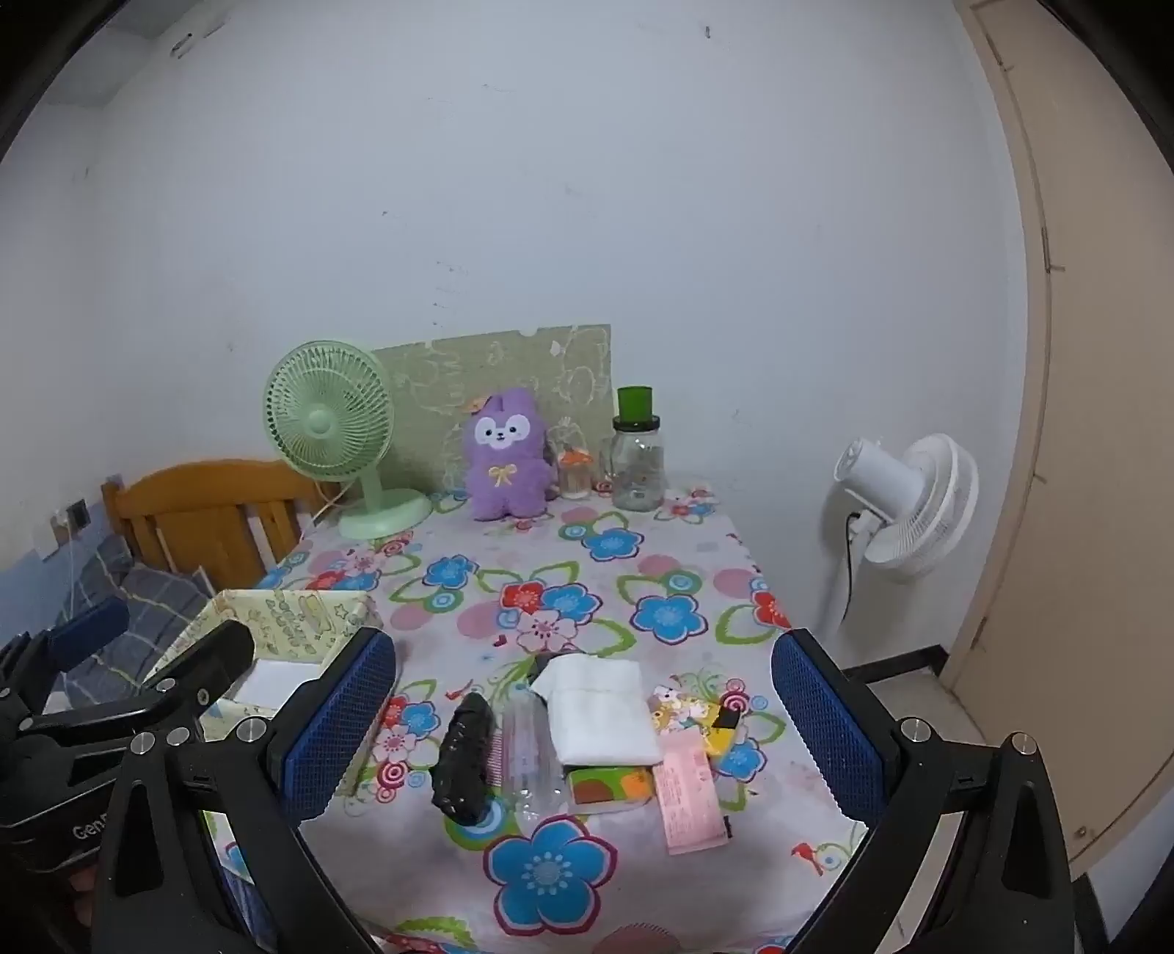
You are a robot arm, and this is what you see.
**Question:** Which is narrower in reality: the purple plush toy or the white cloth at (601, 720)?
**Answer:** the white cloth

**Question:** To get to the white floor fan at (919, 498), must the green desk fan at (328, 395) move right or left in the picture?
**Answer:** right

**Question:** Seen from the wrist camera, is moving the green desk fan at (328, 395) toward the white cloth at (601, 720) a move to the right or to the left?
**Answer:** right

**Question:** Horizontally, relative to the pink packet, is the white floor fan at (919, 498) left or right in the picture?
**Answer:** right

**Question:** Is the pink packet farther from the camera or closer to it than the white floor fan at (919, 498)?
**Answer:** closer

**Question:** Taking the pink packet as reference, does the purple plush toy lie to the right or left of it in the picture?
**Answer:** left

